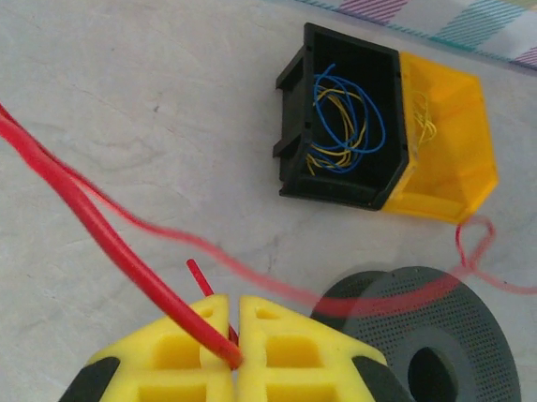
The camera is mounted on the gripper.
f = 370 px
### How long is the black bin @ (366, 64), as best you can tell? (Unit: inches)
7.2 in

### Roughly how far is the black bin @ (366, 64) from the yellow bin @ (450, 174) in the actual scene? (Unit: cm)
17.6 cm

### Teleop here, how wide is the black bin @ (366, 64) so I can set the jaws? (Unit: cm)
13.0 cm

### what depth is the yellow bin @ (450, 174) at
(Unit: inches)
18.0 in

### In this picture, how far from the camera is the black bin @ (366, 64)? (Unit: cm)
42.9 cm

